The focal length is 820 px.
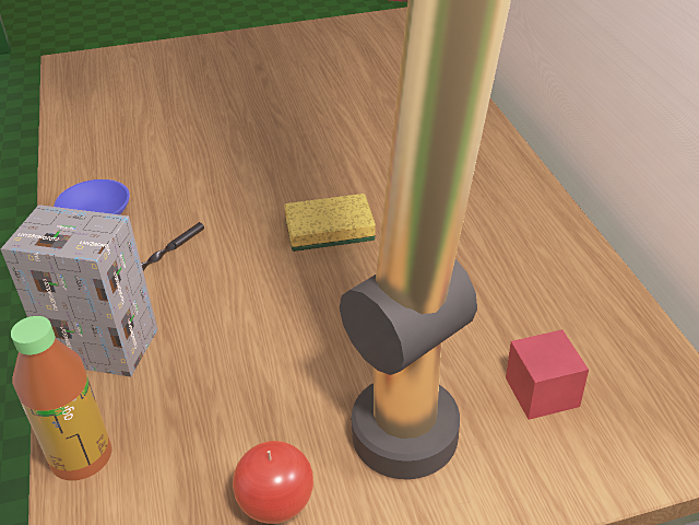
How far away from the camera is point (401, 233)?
22.09 inches

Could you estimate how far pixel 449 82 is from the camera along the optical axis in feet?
1.532

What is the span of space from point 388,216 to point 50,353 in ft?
0.981

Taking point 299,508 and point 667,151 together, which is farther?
point 667,151

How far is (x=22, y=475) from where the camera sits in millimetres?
1615

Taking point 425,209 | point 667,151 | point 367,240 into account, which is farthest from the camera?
point 367,240

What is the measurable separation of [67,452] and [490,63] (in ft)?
1.602

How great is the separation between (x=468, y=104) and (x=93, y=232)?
16.45 inches

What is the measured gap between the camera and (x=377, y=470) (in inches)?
28.56

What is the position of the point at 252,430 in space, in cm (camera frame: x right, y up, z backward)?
(-9.0, -15.7, -77.2)

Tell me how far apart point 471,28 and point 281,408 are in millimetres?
458

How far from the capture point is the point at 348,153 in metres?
1.125

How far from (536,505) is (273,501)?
226 millimetres

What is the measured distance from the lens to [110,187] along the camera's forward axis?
104.8 centimetres

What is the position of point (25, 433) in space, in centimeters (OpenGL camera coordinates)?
(-65.9, -34.8, -169.2)

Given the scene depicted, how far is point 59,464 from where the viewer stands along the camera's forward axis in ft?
2.366

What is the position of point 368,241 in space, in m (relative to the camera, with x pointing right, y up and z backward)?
(0.023, 0.025, -0.979)

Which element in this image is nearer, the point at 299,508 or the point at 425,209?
the point at 425,209

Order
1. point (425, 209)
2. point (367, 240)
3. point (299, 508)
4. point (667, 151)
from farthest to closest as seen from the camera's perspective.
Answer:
point (367, 240)
point (667, 151)
point (299, 508)
point (425, 209)

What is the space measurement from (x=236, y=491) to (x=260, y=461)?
3.3 cm

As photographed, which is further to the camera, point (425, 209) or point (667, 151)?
point (667, 151)

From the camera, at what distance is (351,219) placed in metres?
0.972

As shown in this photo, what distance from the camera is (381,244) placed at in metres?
0.594
